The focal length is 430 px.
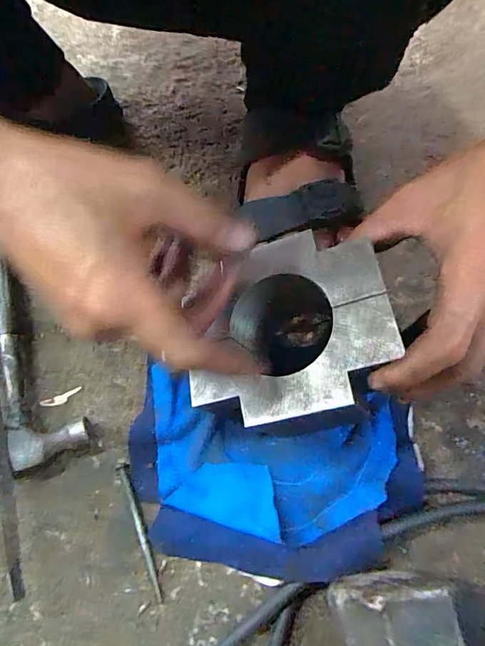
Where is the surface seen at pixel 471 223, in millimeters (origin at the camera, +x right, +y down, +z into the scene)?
(115, -50, 215)

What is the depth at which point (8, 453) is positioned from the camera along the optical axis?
0.299 meters

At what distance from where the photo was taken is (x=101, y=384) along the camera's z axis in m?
0.343

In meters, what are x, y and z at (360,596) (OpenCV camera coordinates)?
(0.059, 0.136, 0.212)

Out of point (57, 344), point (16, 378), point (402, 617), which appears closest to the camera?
point (402, 617)

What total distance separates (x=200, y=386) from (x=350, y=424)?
0.121 metres

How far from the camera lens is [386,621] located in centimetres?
20.2

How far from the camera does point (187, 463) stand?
0.967 ft

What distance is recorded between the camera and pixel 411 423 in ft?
1.026

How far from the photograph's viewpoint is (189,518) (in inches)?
11.51

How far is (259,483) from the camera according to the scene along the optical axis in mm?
287

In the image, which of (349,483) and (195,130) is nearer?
(349,483)

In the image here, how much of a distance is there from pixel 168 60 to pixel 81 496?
524 mm

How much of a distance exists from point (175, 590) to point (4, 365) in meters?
0.210

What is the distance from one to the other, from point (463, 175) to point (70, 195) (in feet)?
0.644

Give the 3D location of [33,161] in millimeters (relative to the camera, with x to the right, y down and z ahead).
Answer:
(-88, -68, 180)

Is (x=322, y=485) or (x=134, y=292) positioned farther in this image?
(x=322, y=485)

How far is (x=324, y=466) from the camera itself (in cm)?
29.8

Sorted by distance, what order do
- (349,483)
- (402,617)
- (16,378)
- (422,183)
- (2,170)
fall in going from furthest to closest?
(16,378), (349,483), (422,183), (402,617), (2,170)

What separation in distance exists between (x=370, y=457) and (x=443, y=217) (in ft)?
0.539

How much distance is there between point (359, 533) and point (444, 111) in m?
0.439

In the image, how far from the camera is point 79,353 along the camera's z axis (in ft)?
1.172

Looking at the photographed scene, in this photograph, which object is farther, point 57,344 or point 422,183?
point 57,344
